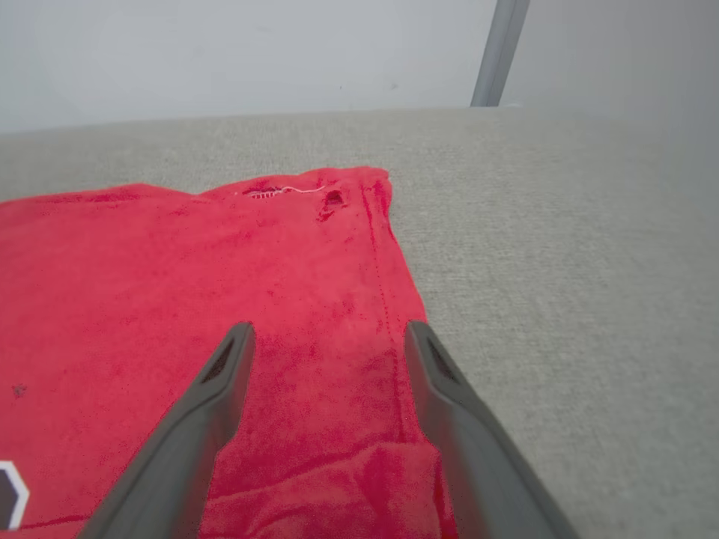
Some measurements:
### Find the depth of the grey post located at <499, 52>. (in centimetres) Digits only.
47

### Is the surface at <446, 227> nearer the camera than the garment located at <105, 300> is? Reply YES or NO.
NO

### Tell me which of the surface at <119, 236> and the surface at <117, 298> sits nearer to the lens.
surface at <117, 298>

